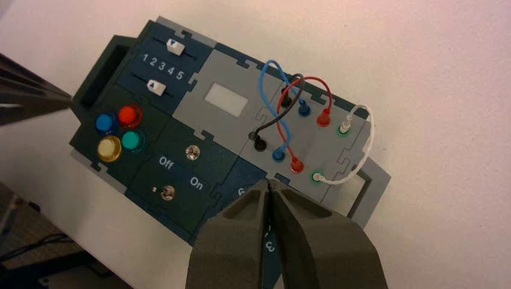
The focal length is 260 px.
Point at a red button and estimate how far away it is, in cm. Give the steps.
Location: (130, 112)
Endpoints: (117, 116), (141, 116)
Size in pixels = 141 - 117 = 24 px
True size ~ 2.9 cm
Distance = focal length * true size / size in pixels = 260 * 2.9 / 24 = 31.4 cm
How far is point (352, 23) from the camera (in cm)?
38.2
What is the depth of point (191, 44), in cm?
32.3
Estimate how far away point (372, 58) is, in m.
0.365
